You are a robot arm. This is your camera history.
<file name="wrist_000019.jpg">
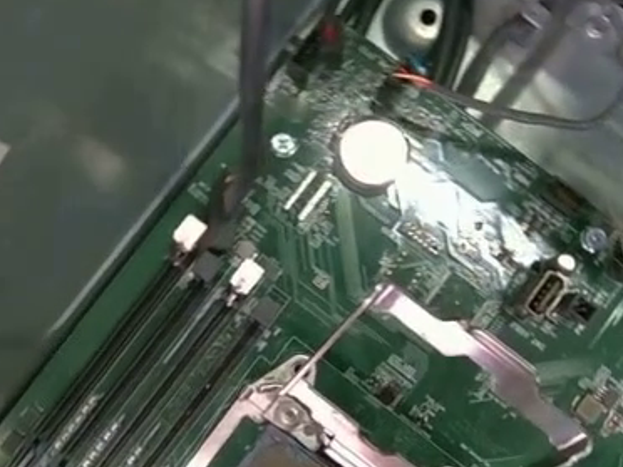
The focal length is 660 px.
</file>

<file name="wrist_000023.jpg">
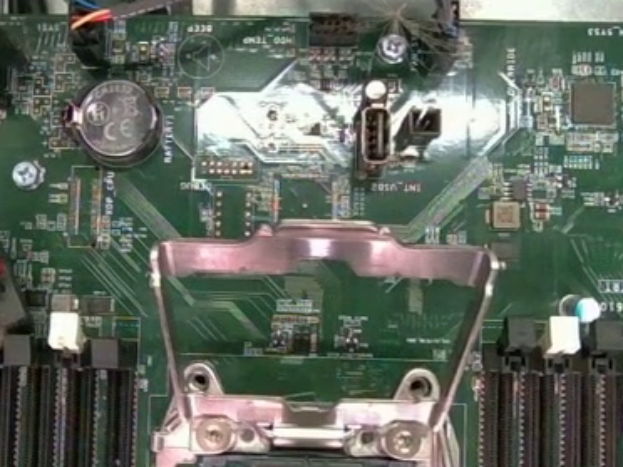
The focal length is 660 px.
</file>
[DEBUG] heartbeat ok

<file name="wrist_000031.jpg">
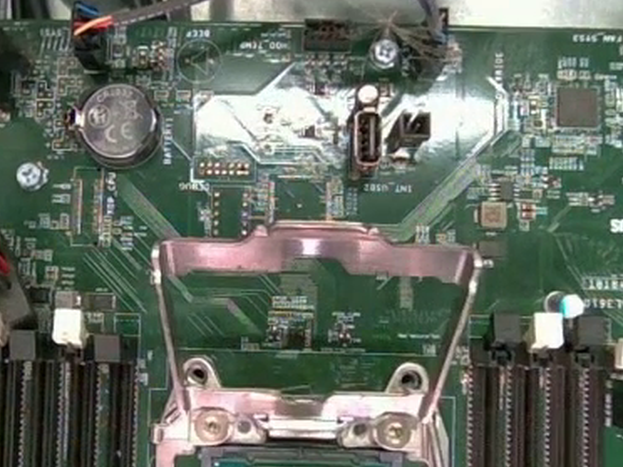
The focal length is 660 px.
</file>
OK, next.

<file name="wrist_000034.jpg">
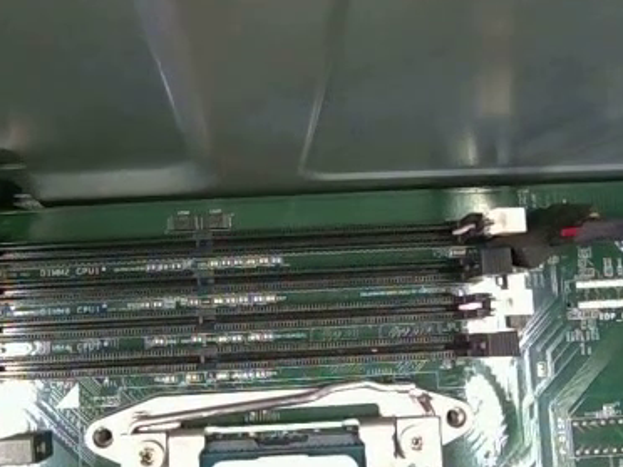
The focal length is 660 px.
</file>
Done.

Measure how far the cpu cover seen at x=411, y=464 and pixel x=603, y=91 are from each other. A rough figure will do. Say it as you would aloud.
ten centimetres

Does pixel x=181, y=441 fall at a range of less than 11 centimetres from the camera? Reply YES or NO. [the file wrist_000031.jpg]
NO

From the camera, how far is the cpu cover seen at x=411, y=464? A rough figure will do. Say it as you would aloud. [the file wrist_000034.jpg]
seventeen centimetres

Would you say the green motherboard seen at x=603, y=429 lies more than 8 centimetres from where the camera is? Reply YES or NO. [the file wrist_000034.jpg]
YES

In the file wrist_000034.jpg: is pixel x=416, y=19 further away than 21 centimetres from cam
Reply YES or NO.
NO

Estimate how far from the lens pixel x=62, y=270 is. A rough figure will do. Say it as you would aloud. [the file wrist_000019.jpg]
seventeen centimetres

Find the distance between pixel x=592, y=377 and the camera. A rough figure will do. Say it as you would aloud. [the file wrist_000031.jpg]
seventeen centimetres

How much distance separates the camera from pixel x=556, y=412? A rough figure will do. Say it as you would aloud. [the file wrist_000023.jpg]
sixteen centimetres

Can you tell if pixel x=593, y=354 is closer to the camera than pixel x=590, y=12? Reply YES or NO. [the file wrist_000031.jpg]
YES

